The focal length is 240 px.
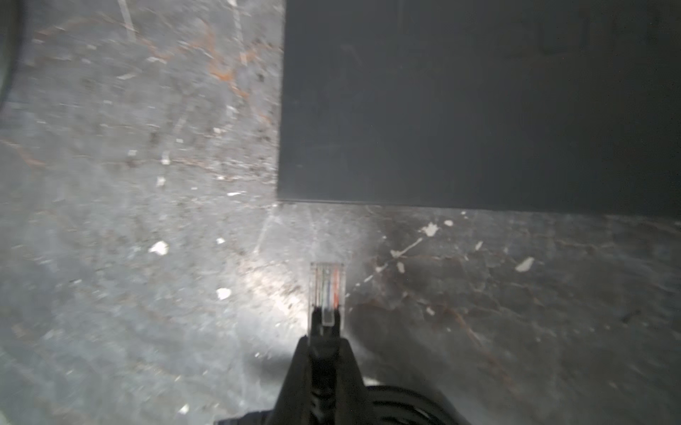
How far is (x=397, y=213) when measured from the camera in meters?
0.108

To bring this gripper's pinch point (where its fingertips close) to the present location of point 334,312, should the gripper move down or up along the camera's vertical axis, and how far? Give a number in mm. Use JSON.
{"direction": "up", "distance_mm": 19}

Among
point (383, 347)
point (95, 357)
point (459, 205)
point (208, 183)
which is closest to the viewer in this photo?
point (459, 205)

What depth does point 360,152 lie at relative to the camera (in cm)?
8.9

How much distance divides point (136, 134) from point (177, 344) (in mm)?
126

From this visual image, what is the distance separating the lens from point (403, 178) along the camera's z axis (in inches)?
3.32

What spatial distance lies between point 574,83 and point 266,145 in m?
0.120

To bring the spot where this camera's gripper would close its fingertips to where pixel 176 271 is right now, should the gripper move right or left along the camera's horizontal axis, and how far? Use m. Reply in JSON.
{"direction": "left", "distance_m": 0.088}

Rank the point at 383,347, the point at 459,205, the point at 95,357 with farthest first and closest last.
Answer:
the point at 95,357
the point at 383,347
the point at 459,205

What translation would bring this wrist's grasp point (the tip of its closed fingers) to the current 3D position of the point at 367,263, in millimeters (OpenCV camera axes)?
(20, -28, 18)

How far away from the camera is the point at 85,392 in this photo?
0.541 feet

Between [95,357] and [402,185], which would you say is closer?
[402,185]

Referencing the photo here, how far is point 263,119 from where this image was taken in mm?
128

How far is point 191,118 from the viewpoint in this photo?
141mm

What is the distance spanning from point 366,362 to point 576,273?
0.298ft

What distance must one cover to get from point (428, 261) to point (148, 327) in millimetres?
169

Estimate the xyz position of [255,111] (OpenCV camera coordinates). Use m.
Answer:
(-0.038, -0.052, 0.129)

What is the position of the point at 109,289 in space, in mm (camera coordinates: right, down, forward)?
(-144, 48, 159)

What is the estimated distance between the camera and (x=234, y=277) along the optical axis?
13.2 centimetres

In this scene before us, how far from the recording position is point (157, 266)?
0.484ft

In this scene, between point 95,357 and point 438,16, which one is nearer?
point 438,16

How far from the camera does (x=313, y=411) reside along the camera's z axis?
2.37 inches

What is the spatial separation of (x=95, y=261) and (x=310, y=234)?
0.516 feet

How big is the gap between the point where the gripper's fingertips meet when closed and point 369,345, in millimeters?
28

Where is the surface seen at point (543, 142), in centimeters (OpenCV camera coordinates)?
(6.7, -2.0, 7.3)

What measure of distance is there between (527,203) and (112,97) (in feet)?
0.766
